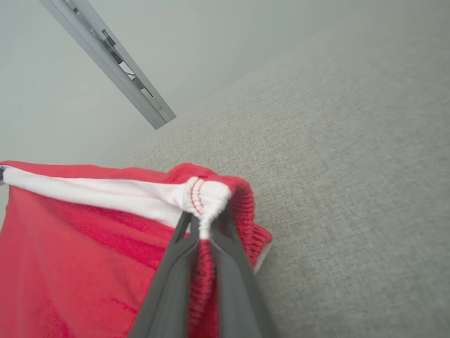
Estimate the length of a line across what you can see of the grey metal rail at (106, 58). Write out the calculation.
Actual size: about 7.6 cm
Edges: (98, 66), (122, 45)
Size in the image = sqrt((122 - 98)^2 + (66 - 45)^2) = 32 px
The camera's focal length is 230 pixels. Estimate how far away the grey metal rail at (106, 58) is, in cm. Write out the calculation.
Depth = focal length * actual size / size in the image = 230 * 7.6 / 32 = 54.6 cm
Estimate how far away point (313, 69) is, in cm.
20.8
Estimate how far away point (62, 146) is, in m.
0.69
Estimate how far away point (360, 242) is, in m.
0.09
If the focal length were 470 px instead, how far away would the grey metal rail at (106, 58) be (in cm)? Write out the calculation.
Depth = focal length * actual size / size in the image = 470 * 7.6 / 32 = 111.6 cm
